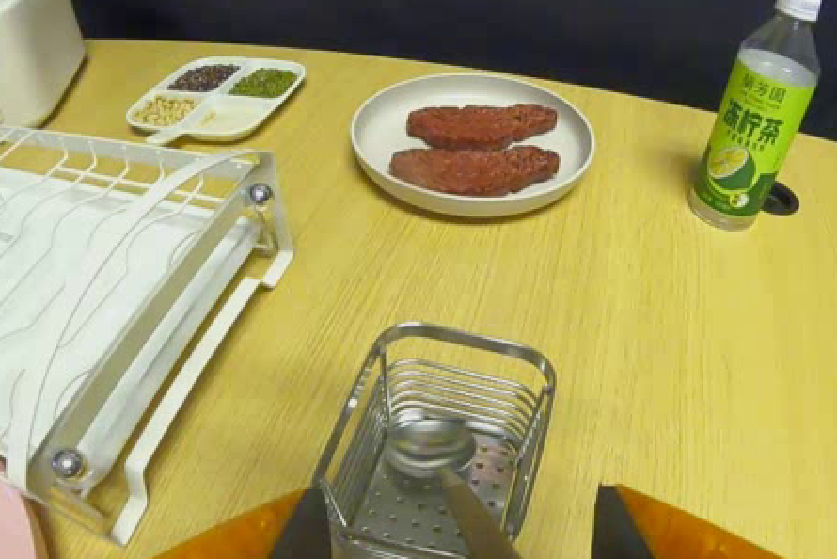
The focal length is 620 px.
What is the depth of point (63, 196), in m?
0.43
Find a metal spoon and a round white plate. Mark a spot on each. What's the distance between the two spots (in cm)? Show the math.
Metal spoon: pixel (427, 452), depth ≈ 27.8 cm
Round white plate: pixel (444, 89), depth ≈ 54.5 cm
Offset in the image plane ≈ 28.2 cm
Depth offset = 54.5 - 27.8 = 26.7 cm
Straight-line distance = √(offset in the image plane² + depth offset²) = √(28.2² + 26.7²) = 38.8 cm
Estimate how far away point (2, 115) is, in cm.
47.8
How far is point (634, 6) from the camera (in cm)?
62.6
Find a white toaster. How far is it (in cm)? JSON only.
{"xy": [0, 51], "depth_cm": 43.3}
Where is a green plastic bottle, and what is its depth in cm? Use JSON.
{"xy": [770, 85], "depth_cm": 36.6}
